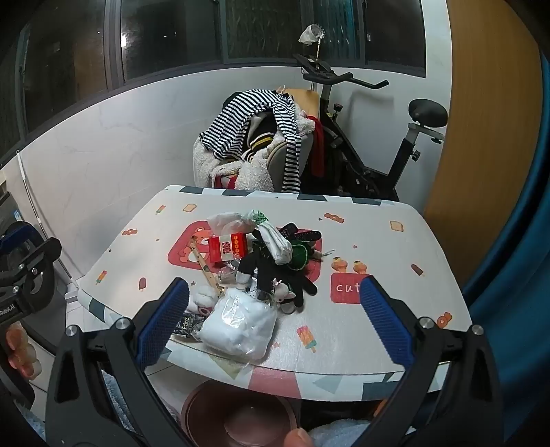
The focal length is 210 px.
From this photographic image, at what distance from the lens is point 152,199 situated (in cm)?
71.5

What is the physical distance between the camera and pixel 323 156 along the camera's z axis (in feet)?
3.455

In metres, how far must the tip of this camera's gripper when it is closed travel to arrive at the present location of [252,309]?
0.226

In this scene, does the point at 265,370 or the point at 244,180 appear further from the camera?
the point at 244,180

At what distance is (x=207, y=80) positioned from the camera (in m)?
0.996

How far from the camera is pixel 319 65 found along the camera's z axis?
3.364 feet

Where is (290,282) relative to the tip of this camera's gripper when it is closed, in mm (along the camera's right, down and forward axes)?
(27, 77, 247)

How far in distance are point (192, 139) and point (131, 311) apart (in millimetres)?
1046

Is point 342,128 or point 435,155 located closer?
point 435,155

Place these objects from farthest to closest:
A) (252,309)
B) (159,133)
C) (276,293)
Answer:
(159,133), (276,293), (252,309)

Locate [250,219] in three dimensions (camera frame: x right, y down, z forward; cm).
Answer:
(-5.0, -0.3, 43.1)

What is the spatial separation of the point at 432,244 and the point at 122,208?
1.489 metres

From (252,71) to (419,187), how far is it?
1273 mm

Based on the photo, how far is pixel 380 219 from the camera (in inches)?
22.39

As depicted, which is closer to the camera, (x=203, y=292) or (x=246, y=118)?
(x=203, y=292)

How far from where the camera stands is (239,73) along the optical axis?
3.517ft

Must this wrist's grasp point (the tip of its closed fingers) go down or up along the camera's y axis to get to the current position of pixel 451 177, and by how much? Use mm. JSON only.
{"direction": "up", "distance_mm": 165}

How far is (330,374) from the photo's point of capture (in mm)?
264

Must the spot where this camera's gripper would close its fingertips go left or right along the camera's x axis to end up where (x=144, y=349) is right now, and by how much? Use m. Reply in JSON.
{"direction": "left", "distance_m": 0.053}

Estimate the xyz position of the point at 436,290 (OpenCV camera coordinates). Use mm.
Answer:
(360, 156, 352)

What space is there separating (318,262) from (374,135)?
111.3 centimetres

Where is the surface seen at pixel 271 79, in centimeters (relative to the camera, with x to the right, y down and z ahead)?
(-2.4, -95.3, 120.8)

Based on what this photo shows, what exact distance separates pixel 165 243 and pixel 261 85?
46.52 inches

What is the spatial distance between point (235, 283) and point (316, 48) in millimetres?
1709

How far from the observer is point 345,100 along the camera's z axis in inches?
49.24

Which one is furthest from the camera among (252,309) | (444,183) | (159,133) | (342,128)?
(342,128)

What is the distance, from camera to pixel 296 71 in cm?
127.1
